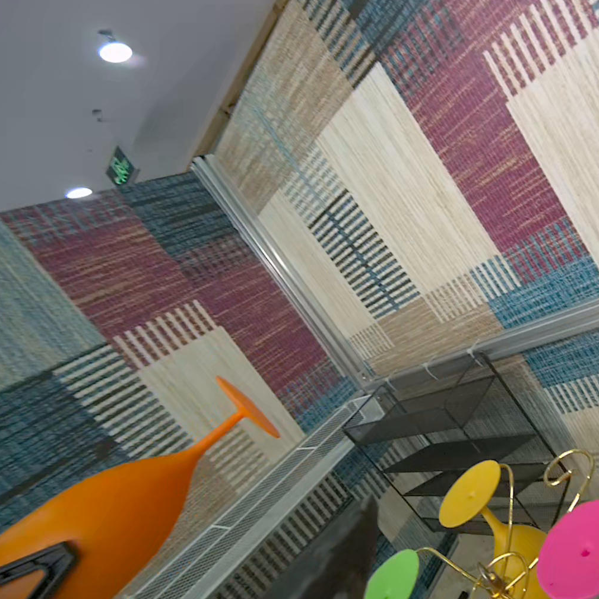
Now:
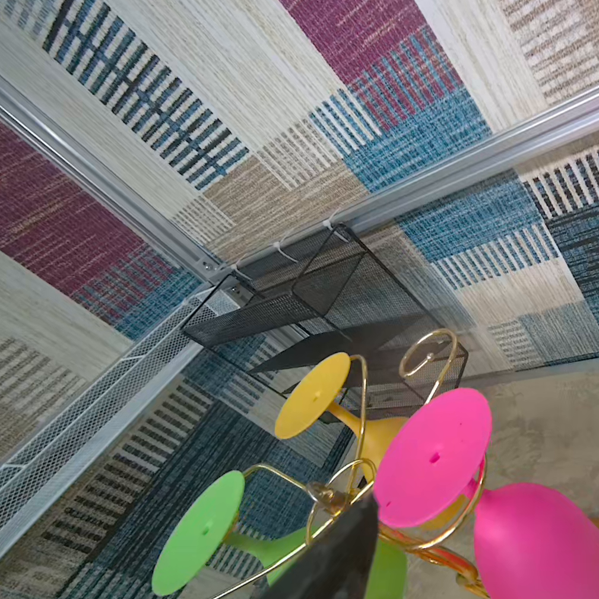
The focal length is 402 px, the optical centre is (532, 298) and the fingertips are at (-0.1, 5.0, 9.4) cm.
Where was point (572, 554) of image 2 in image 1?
out of view
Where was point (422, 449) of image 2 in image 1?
[574, 544]
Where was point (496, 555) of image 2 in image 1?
out of view
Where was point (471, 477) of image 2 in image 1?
out of view
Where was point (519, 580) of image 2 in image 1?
out of view
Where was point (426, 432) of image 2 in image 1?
[576, 531]
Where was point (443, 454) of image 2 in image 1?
[592, 551]
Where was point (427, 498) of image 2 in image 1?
[584, 583]
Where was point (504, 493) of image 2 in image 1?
out of view
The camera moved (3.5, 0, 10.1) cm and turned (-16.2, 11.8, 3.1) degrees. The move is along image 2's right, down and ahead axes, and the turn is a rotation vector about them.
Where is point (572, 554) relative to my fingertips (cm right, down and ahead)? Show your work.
Same point in image 1: out of view, so can't triangulate
Depth by eye ≈ 25.0 cm
Right of the camera ≈ 2.5 cm
Down from the camera ≈ 15.0 cm
From the fingertips = (right, down, depth) − fingertips = (2.5, 15.0, 25.0) − (-0.1, 5.0, 9.4) = (2.6, 10.0, 15.6) cm
Between the fingers? no
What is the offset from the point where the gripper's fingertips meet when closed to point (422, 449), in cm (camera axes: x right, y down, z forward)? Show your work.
Same point in image 1: (574, 544)
Lens distortion: small
Corrected for the turn = (574, 544) rotated by (16.2, -11.8, -3.1) degrees = (499, 407)
Disparity in x = 499 − 422 = 77 px
Pixels from centre = 499 − 532 = -33 px
Depth = (focal length × move right − pixels from centre × move ahead) ÷ disparity = (402 × 3.5 − (-33) × 10.1) ÷ 77 = (1407 − (-333.3)) ÷ 77 = 1740.3 ÷ 77 = 22.6 cm
Right of the camera ≈ -6.1 cm
Down from the camera ≈ 8.0 cm
From the fingertips = (right, down, depth) − fingertips = (-6.1, 8.0, 22.6) − (-0.1, 5.0, 9.4) = (-6.0, 3.0, 13.2) cm
Between the fingers? no
